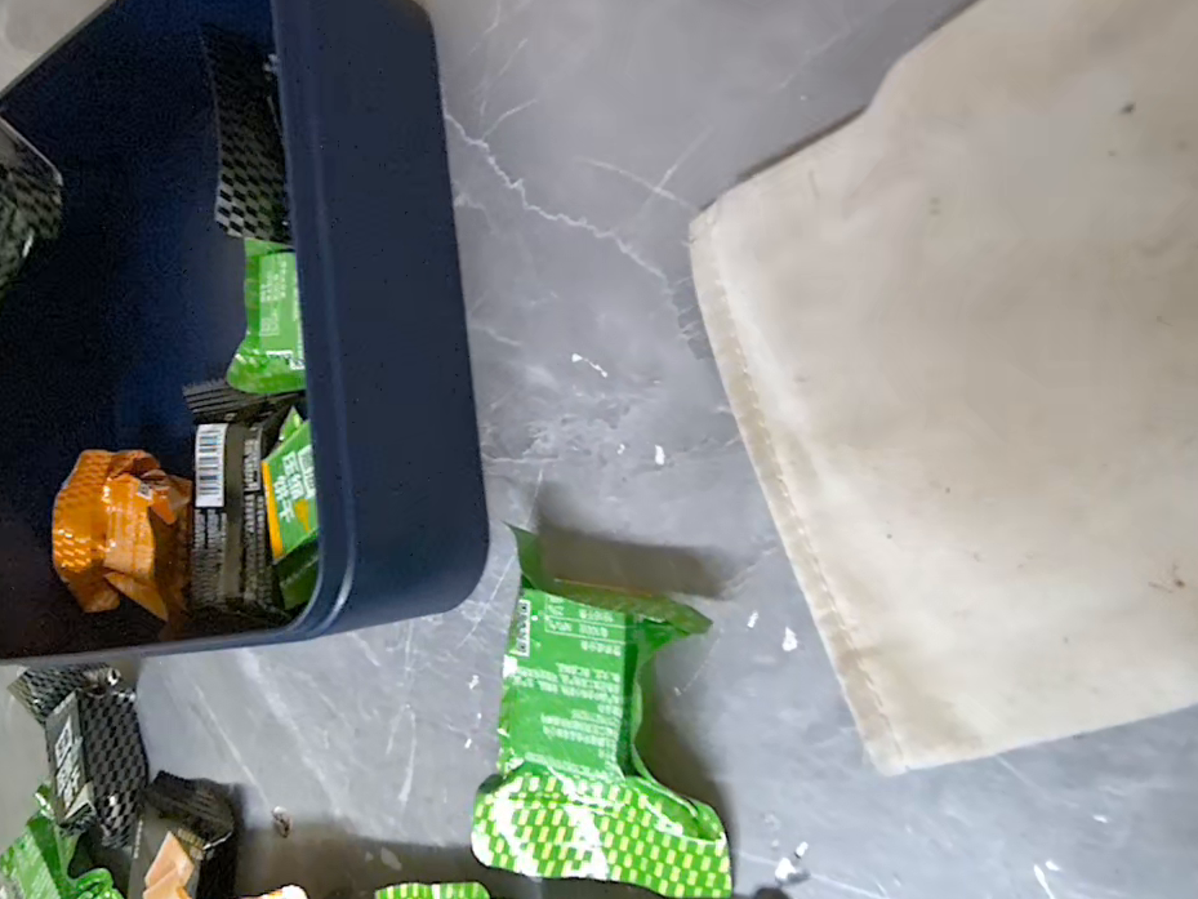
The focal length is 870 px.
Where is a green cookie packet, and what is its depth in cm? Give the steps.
Position in the image: (575, 813)
Endpoints: (598, 878), (639, 595)
Apparent size = sqrt((639 - 598)^2 + (878 - 595)^2) = 286 px
Actual size: about 7.3 cm
Distance from the camera = focal length * actual size / apparent size = 870 * 7.3 / 286 = 22.2 cm
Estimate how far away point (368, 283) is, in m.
0.227
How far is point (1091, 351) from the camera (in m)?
0.167
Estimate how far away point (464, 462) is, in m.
0.247
